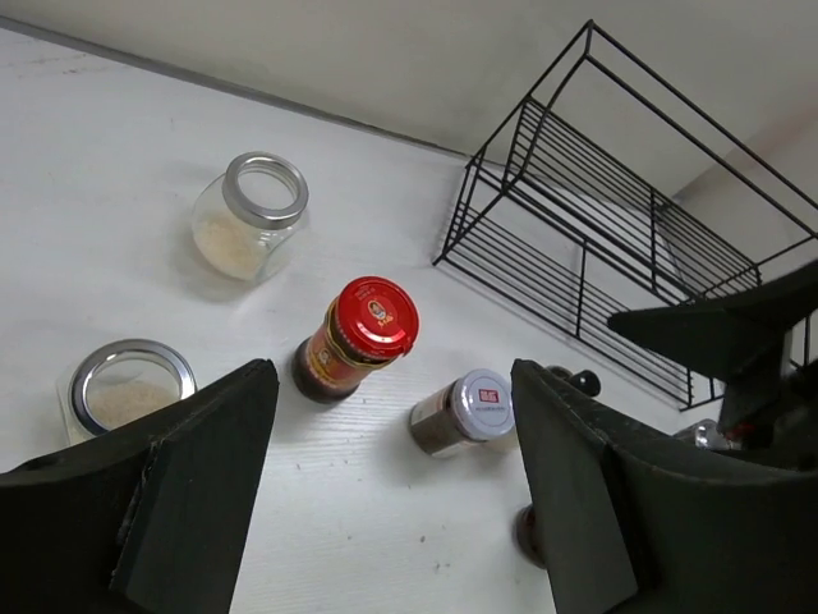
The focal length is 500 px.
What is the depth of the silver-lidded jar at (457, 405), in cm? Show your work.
Physical span ≈ 5.5 cm
Opposite edges: (450, 384), (472, 444)
Apparent span = √((472 − 450)² + (444 − 384)²) = 64 px
Depth = focal length × physical span ÷ apparent span = 500 × 5.5 ÷ 64 = 43.0 cm
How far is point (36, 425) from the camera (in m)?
0.354
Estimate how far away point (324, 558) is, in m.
0.405
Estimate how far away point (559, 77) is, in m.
0.656
